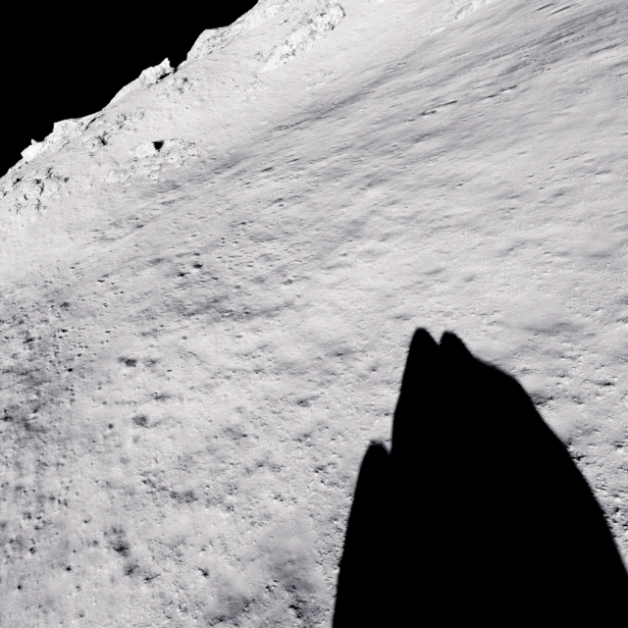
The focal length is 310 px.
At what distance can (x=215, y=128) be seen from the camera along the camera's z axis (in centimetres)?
3534

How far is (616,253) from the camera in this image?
8.16 metres

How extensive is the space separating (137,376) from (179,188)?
69.5 feet

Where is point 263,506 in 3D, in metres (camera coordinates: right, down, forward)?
(-1.28, 4.87, 7.93)

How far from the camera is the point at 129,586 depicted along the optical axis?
306 inches

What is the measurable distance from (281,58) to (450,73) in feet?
87.4

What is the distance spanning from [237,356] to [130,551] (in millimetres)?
6209

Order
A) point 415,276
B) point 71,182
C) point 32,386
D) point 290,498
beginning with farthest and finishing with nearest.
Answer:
point 71,182
point 32,386
point 415,276
point 290,498

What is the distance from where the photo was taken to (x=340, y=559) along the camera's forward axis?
6516mm

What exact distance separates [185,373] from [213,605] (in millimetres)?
7288

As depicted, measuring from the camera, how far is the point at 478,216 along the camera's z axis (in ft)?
37.3

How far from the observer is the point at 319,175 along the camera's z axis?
1875 centimetres

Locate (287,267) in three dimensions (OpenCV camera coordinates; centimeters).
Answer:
(-118, -212, 1430)

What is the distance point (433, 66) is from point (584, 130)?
59.5ft

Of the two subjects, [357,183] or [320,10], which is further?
[320,10]

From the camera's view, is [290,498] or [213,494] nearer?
[290,498]

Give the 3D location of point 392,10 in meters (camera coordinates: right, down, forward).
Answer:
(9.03, -35.15, 36.34)

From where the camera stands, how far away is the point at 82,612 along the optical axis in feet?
25.2

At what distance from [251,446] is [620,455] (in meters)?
8.29

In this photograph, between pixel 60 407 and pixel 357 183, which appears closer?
pixel 60 407

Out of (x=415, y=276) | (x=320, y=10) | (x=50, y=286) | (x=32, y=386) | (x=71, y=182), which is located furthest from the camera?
(x=320, y=10)

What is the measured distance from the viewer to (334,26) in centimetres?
3906

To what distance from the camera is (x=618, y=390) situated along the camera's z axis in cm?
637
